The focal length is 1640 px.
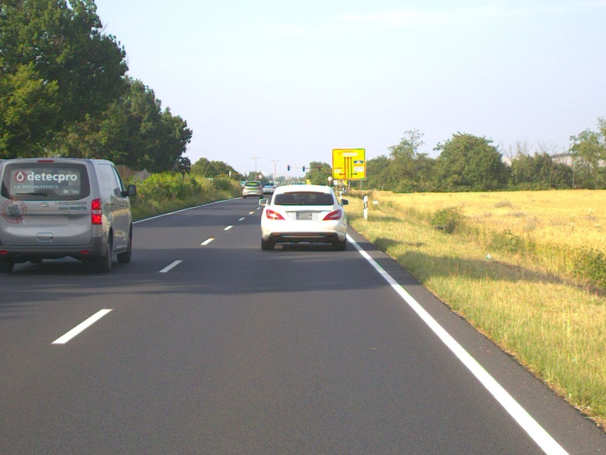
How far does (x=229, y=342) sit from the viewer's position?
15.4 m

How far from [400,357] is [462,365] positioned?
0.80 metres

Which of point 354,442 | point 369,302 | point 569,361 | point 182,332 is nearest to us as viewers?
point 354,442

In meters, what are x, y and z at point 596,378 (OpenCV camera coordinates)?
(2.11, 1.08, 11.83)

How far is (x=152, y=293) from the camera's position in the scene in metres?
21.7

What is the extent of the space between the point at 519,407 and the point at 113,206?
609 inches

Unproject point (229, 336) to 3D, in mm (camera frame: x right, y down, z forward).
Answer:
(-710, 1046, 15860)

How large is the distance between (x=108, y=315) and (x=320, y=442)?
8716 millimetres

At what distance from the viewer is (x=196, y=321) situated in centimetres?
1754

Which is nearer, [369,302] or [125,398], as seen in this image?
[125,398]

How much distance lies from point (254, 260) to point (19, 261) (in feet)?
17.7

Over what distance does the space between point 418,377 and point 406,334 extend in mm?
3453

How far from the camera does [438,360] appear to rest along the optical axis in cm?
1385

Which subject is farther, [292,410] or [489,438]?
[292,410]

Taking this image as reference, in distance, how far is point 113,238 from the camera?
2582 centimetres

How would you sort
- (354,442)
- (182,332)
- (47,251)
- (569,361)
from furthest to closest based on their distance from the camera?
(47,251) > (182,332) > (569,361) > (354,442)

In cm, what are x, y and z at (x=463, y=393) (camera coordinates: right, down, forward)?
(113, 117, 1160)

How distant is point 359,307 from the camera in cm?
1932

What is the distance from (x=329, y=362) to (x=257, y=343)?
1680mm

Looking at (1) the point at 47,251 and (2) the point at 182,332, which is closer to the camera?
(2) the point at 182,332

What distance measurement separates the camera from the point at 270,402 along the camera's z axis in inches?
439

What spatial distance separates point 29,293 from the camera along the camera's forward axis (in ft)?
71.1

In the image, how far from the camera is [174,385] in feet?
40.4
